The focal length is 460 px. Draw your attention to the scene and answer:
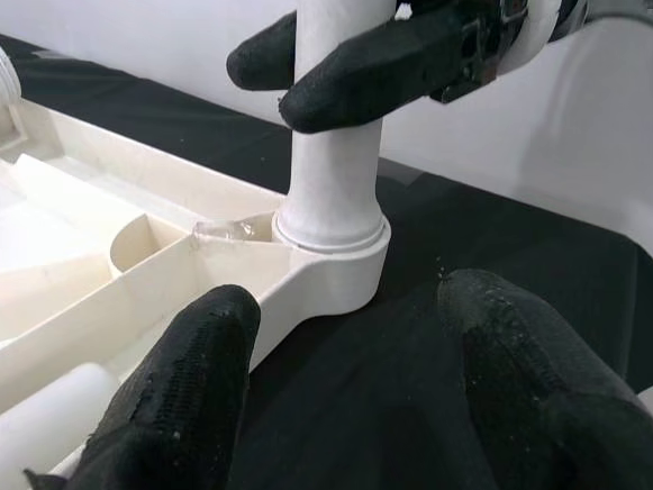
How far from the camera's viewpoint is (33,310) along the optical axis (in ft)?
0.64

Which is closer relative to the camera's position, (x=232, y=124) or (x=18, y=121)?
(x=18, y=121)

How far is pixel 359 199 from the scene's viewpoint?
0.20m

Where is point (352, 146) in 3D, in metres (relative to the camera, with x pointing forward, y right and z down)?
(0.187, 0.011, -0.040)

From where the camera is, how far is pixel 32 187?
28.1cm

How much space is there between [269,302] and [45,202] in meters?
0.18

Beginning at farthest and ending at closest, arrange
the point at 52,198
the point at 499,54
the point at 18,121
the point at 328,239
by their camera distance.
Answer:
the point at 18,121
the point at 52,198
the point at 328,239
the point at 499,54

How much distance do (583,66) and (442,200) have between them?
5.00 inches

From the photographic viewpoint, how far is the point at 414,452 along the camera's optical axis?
178 millimetres

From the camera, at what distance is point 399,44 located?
0.14m

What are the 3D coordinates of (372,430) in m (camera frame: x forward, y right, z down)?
(0.184, 0.019, 0.075)

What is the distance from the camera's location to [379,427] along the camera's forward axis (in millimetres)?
186

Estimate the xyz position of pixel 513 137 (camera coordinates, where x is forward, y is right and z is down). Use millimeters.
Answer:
(350, 142, -81)

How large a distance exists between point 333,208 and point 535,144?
217 millimetres

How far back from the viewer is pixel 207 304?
8.8cm

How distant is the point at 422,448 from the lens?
179 millimetres

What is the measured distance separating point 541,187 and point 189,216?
26.2cm

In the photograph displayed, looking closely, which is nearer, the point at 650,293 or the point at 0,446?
the point at 0,446

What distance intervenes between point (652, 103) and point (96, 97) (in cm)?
48.2

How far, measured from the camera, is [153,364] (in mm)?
69

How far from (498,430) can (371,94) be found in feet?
0.34

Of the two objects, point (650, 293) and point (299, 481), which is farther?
point (650, 293)

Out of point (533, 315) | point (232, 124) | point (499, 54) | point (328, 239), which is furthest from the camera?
point (232, 124)
